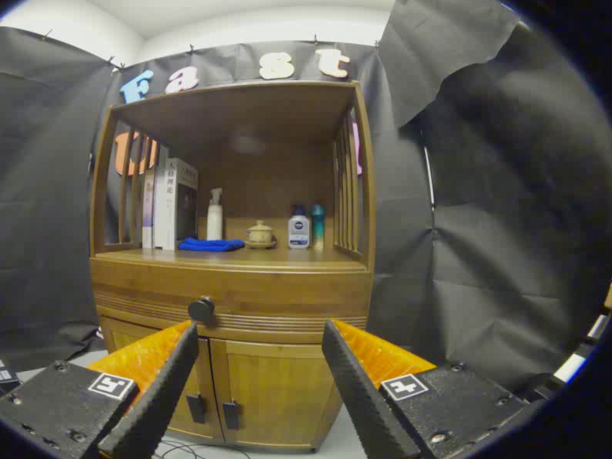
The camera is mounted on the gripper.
The real-world distance between the drawer located at (259, 297) and the teal bottle located at (317, 226) is approximately 380 mm.
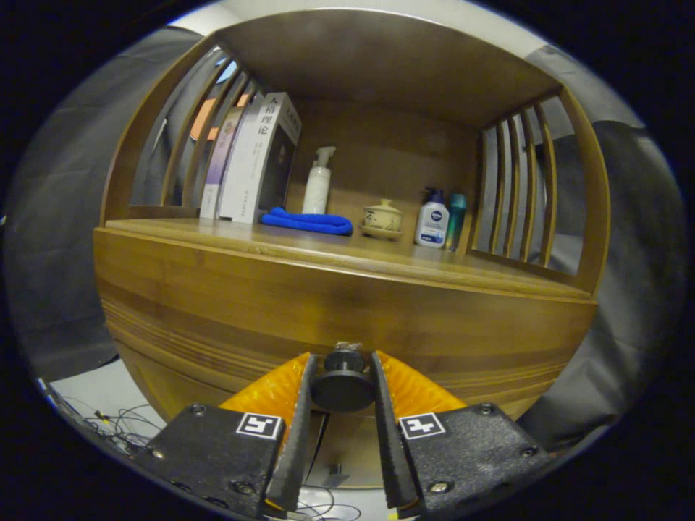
The real-world distance between the spot at (440, 399) and the dark round drawer knob located at (341, 383) is approximately 49 mm.
